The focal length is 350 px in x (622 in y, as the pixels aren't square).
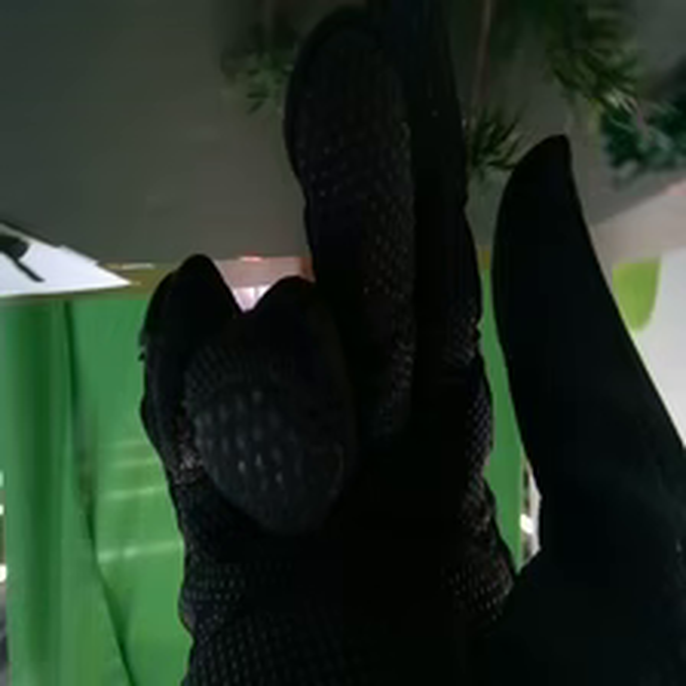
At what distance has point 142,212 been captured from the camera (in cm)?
19.3

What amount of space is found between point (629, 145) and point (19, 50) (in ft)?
0.676

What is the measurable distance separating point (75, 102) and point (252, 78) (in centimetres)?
5.9

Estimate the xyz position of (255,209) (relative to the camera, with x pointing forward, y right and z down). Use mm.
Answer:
(209, -55, -44)

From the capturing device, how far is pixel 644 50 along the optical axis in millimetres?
109

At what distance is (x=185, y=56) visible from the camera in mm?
100

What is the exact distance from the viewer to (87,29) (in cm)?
8.9

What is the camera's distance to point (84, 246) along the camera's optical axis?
8.84 inches

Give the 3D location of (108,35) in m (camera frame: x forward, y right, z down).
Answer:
(0.091, -0.063, -0.046)

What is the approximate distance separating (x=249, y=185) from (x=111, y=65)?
8.0cm

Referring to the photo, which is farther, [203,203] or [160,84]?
[203,203]

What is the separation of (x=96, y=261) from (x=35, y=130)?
0.150 meters

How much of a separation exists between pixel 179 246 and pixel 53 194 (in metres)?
0.090

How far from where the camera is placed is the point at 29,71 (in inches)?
3.95

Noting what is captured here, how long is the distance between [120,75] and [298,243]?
0.637 feet

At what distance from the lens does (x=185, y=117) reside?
12.4 centimetres

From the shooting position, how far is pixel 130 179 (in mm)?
159

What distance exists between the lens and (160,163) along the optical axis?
0.492 feet

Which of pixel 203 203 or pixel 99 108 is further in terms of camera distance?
pixel 203 203

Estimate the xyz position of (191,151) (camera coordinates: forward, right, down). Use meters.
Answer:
(0.143, -0.064, -0.044)

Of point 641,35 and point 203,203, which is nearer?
point 641,35
